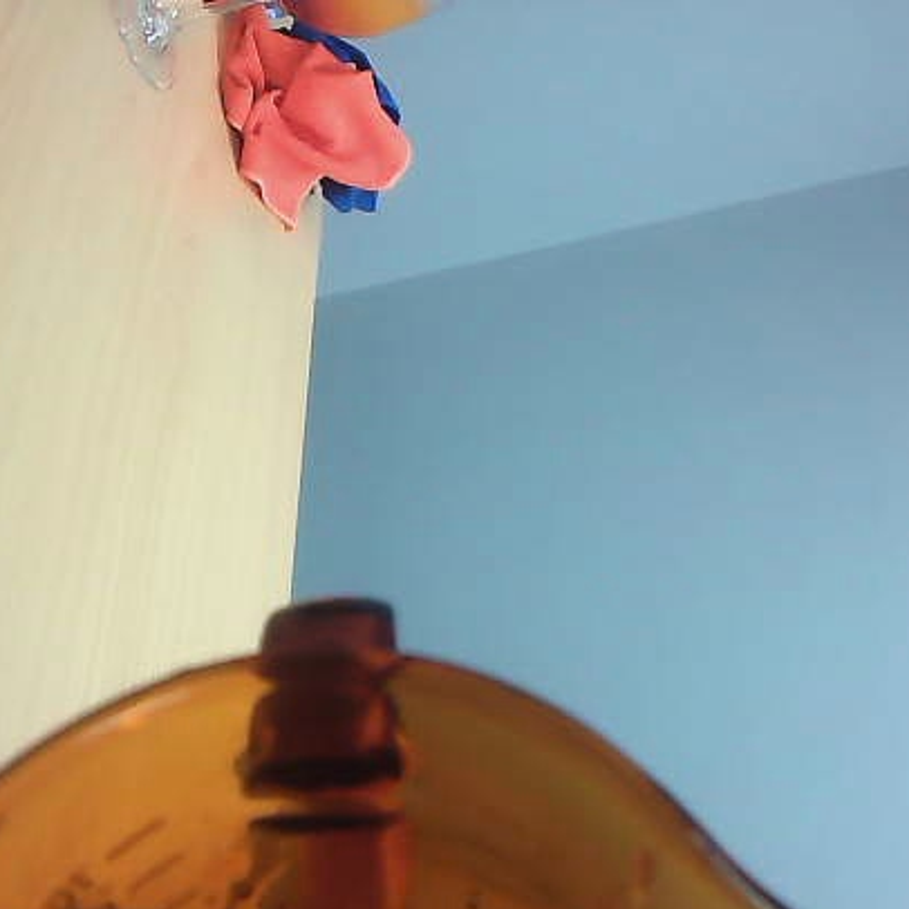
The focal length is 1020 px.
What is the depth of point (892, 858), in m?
1.57
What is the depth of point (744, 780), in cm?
168.1
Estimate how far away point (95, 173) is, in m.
0.57
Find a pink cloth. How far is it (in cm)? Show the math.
Pixel: (310, 117)
Opposite edges: (242, 141), (363, 72)
Size in pixels = √((363 − 242)² + (141 − 72)²) = 139 px
True size ≈ 10.6 cm
Depth = focal length × true size / size in pixels = 1020 × 10.6 / 139 = 77.8 cm
